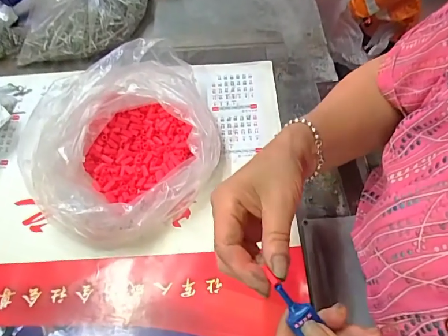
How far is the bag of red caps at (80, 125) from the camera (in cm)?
41.6
